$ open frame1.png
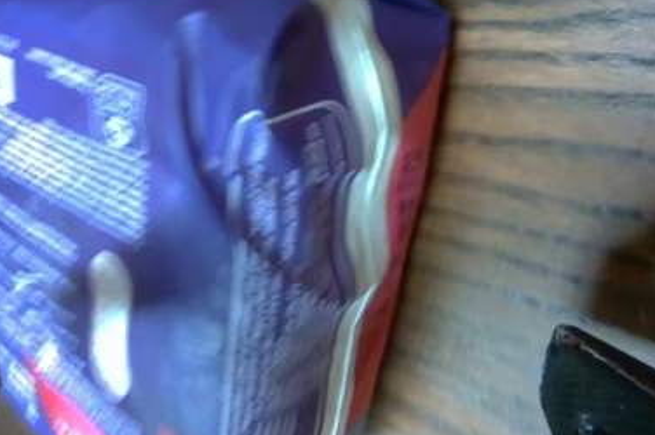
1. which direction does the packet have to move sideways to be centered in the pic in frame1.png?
Right
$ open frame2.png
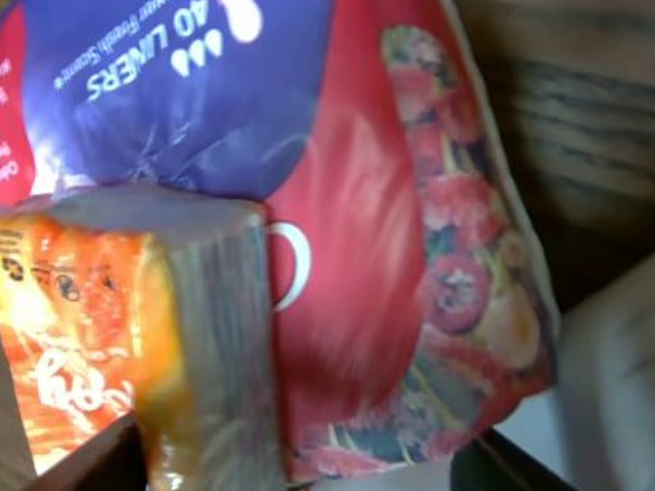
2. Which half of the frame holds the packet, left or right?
Left
